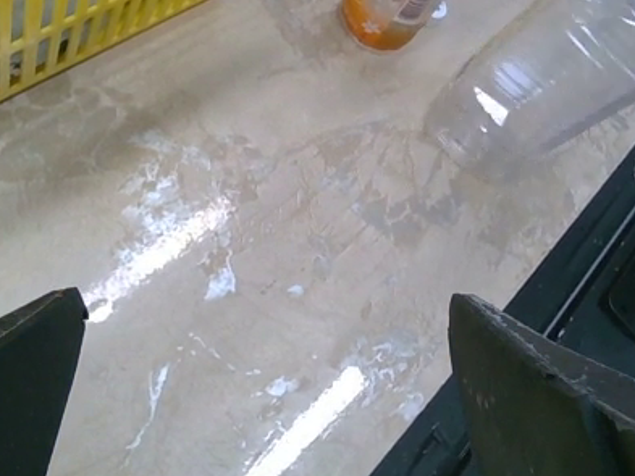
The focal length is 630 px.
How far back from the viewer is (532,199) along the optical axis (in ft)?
1.65

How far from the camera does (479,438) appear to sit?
0.13 metres

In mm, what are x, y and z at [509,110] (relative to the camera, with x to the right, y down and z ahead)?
(125, -83, 409)

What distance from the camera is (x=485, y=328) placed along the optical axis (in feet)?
0.41

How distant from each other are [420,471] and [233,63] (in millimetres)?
291

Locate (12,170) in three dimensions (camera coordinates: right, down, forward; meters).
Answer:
(-0.172, -0.038, 0.347)

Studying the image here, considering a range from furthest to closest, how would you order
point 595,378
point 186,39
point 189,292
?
point 186,39
point 189,292
point 595,378

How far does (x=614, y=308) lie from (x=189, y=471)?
1.096 feet

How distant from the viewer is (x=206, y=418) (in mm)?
345

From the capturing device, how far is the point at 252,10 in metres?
0.46

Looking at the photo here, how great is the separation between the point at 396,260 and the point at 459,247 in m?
0.06

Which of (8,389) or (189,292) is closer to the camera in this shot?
(8,389)

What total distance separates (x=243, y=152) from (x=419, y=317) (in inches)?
6.26

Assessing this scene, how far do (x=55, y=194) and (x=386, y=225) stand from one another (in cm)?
21.5

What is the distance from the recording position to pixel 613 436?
0.08m

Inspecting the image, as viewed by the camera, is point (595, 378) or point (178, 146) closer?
point (595, 378)

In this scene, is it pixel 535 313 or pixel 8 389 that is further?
pixel 535 313

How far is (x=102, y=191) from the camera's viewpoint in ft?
1.20

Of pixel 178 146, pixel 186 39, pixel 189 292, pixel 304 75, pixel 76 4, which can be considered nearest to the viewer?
pixel 76 4

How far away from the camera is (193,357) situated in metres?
0.35

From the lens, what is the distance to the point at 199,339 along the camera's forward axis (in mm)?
358

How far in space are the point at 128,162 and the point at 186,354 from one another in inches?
4.74

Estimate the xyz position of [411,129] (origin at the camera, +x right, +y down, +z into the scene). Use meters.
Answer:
(0.071, -0.082, 0.477)
